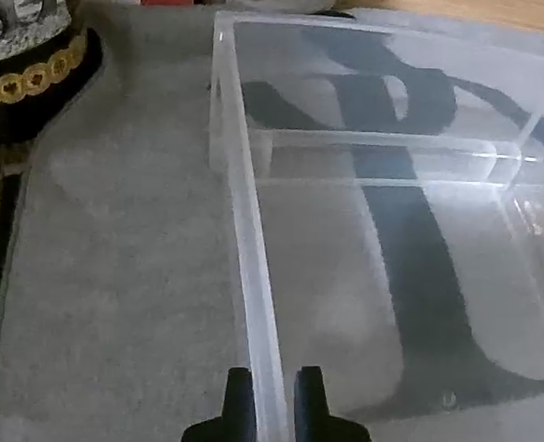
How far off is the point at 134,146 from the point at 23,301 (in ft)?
0.290

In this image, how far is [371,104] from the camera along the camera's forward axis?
0.204 m

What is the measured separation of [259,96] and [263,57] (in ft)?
0.066

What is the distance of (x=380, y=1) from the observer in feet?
1.247

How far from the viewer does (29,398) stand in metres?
0.149

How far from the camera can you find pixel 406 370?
0.562 feet

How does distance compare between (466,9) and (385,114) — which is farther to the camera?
(466,9)

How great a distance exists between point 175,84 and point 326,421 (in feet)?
0.653

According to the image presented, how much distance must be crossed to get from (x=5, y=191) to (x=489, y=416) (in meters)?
0.235

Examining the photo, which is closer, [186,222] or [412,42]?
[412,42]

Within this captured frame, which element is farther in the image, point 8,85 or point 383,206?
point 383,206

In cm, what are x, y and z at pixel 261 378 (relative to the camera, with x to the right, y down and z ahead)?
(-0.2, 3.2, 9.6)

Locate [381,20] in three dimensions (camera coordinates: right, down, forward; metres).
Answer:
(0.074, -0.138, 0.307)

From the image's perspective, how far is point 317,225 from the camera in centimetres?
20.7

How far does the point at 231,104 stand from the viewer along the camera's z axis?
0.463ft

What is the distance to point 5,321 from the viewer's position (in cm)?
16.5

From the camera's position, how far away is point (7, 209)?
0.202 metres

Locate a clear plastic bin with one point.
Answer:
(474, 271)
